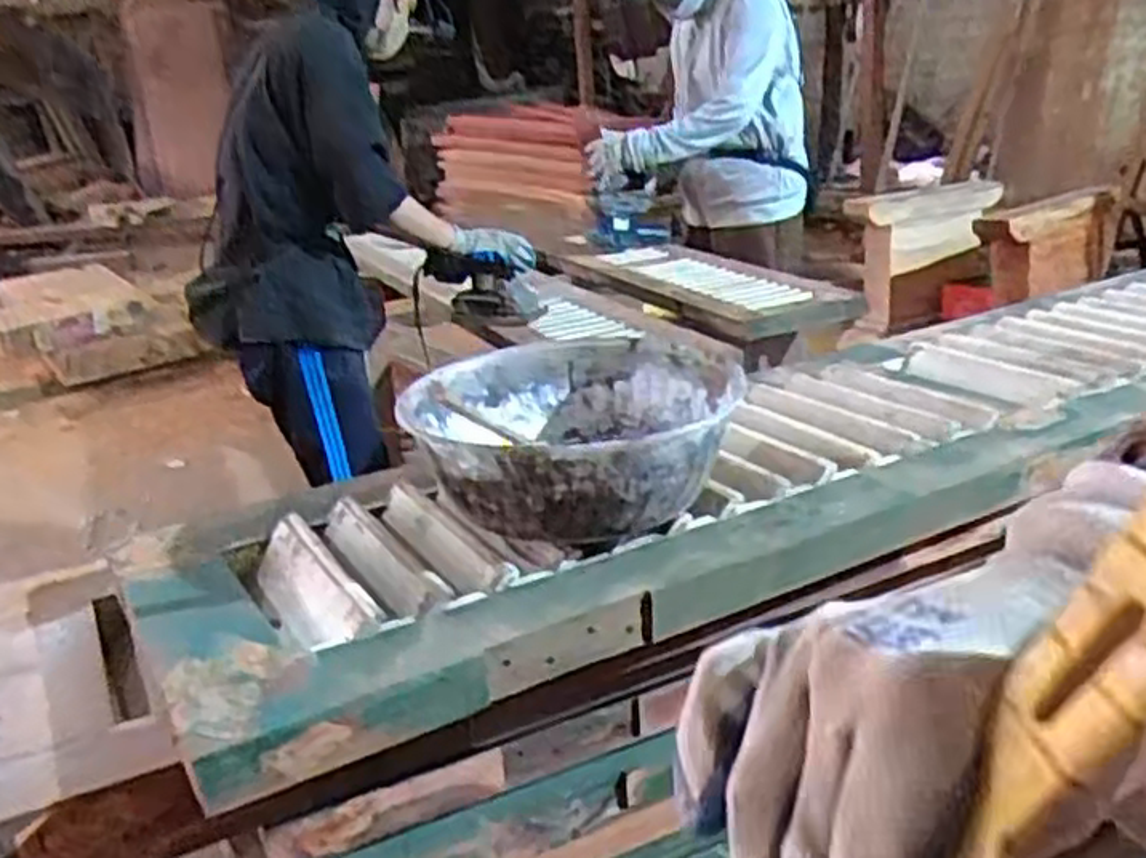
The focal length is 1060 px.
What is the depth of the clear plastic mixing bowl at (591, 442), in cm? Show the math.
Edges: (394, 411), (744, 396)
Actual size ≈ 22.4 cm
Apparent size = √((744 - 394)² + (411 - 396)²) = 350 px
Distance = focal length · actual size / apparent size = 1060 · 22.4 / 350 = 67.8 cm
